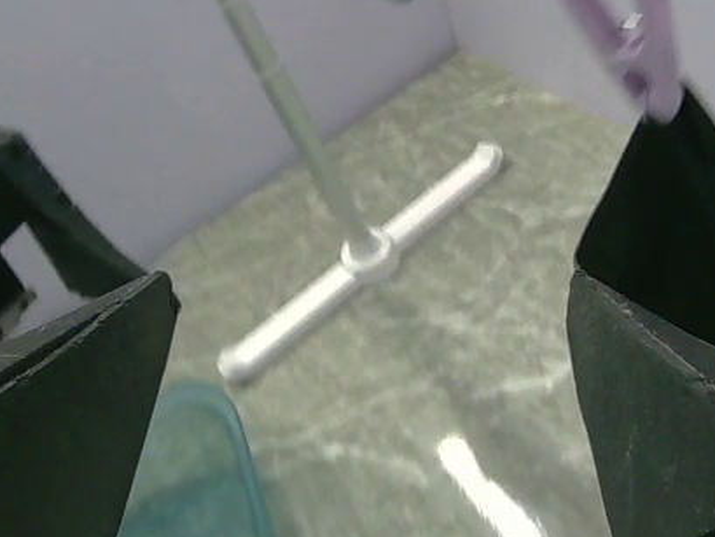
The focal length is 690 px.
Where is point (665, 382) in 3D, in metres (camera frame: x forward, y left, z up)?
(0.094, -0.043, -0.016)

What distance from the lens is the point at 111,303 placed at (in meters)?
0.126

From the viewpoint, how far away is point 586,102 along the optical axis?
2.504 feet

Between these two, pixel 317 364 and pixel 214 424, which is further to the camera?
pixel 317 364

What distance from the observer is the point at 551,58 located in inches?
30.41

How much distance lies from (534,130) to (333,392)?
1.237 feet

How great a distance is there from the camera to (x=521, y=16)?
0.773 metres

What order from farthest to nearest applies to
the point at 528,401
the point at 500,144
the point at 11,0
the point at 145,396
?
1. the point at 500,144
2. the point at 11,0
3. the point at 528,401
4. the point at 145,396

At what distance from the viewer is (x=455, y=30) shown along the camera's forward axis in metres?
0.934

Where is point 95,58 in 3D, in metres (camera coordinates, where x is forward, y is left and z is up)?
(0.739, 0.285, 0.228)

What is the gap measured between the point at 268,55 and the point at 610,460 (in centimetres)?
48.0

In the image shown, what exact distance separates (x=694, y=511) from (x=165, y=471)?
595mm

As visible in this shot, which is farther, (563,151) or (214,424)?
(563,151)

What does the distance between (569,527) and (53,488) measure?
467 millimetres

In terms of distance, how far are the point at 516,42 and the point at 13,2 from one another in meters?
0.558

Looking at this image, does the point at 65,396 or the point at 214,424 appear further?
the point at 214,424

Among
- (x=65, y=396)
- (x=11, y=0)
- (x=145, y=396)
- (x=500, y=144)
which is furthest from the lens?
(x=500, y=144)

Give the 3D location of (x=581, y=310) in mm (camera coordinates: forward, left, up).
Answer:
(137, -45, -8)

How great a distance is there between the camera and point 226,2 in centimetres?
50.4

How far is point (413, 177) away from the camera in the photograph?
0.806 m

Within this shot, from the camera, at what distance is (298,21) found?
826 mm

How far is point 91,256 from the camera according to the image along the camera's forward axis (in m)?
0.370

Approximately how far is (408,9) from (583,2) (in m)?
0.750
